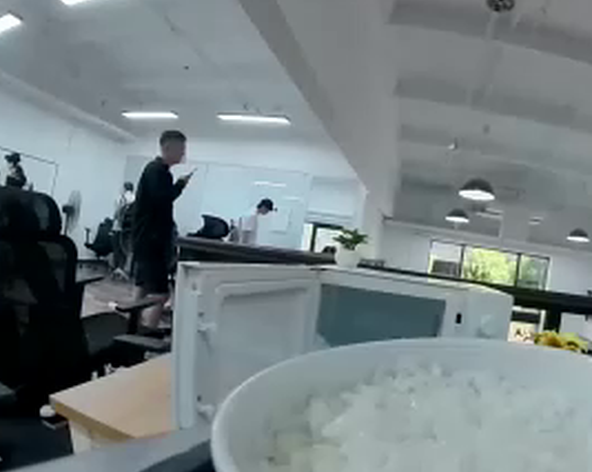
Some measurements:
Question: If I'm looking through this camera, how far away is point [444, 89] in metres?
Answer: 4.18 m

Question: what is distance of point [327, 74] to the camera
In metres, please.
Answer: 2.41 m

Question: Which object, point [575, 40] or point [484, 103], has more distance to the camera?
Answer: point [484, 103]

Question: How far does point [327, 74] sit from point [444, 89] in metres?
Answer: 2.65 m

